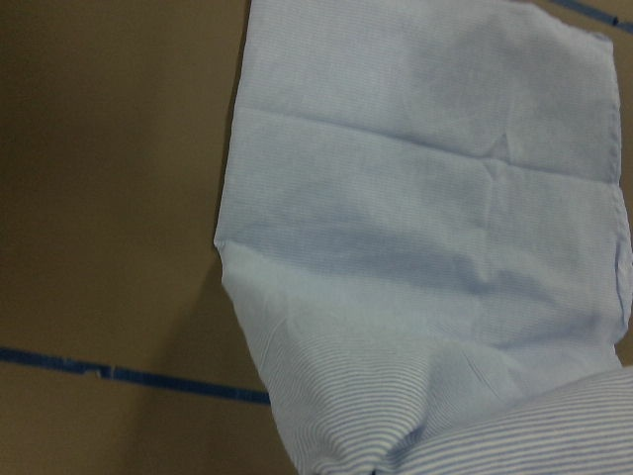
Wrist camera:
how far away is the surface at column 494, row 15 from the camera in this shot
Maybe 15.9 inches.

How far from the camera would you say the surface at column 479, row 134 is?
The depth is 15.7 inches.

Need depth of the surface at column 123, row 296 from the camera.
13.7 inches or so.

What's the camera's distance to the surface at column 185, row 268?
I'd say 14.0 inches.

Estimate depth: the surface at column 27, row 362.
Its depth is about 13.2 inches.

